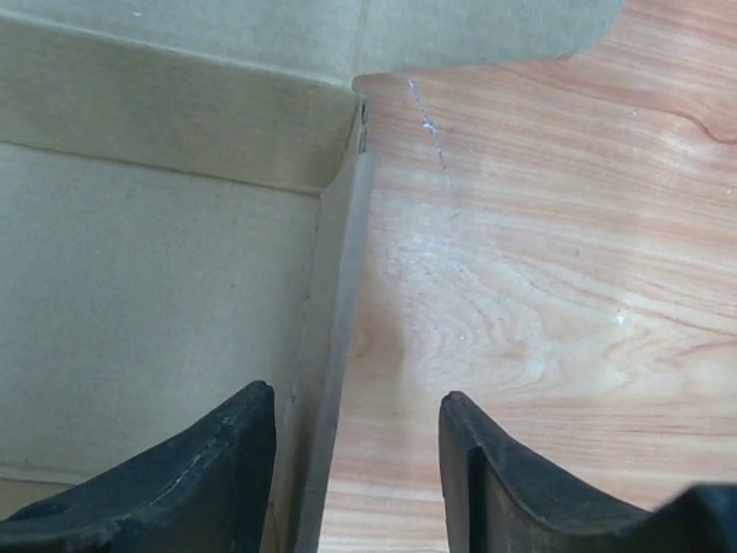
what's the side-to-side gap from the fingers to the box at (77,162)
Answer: left: 3.0 inches
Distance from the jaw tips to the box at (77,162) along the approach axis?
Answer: 2.2 inches
